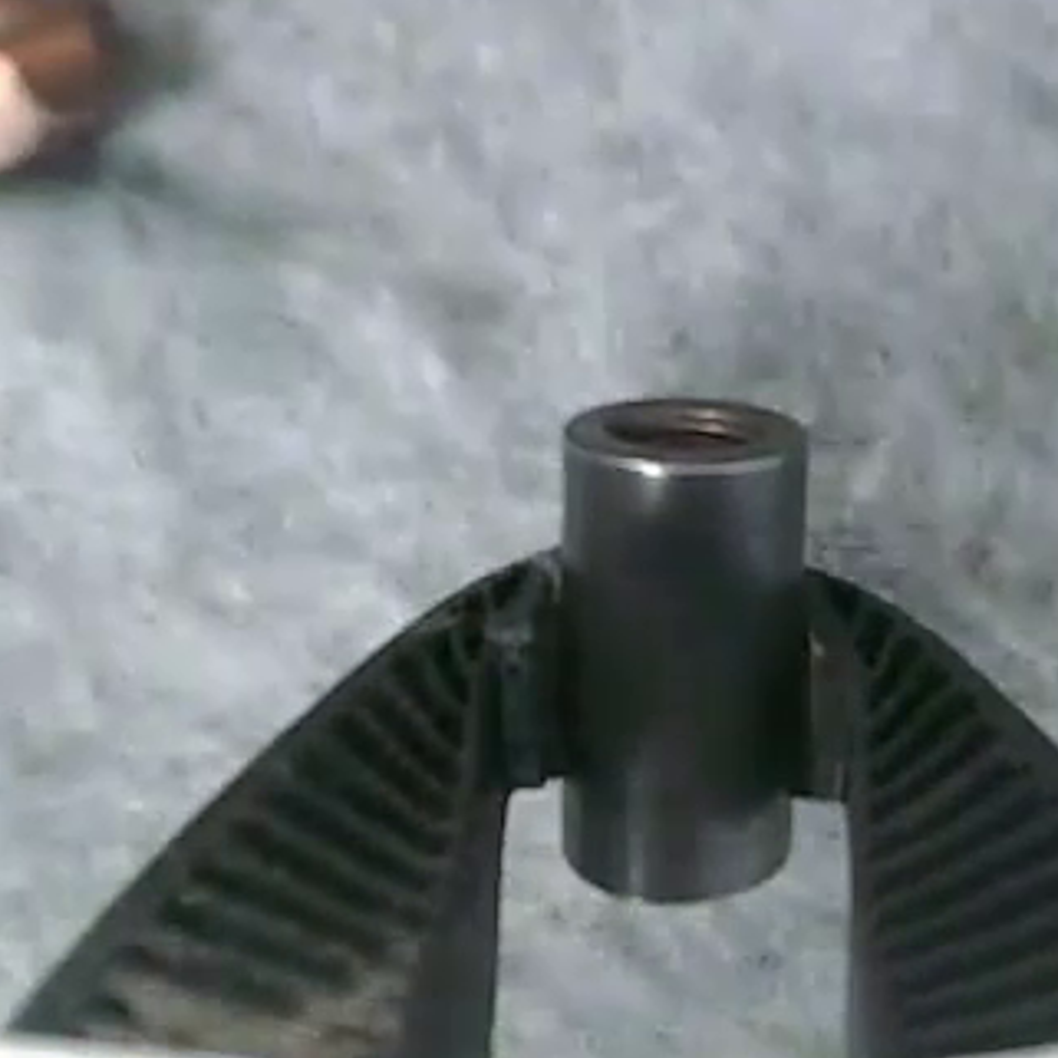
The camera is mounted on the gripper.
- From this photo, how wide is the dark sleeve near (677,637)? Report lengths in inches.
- 0.7 inches
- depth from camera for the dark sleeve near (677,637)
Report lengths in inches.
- 4.3 inches
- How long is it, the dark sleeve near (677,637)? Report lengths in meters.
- 0.038 meters
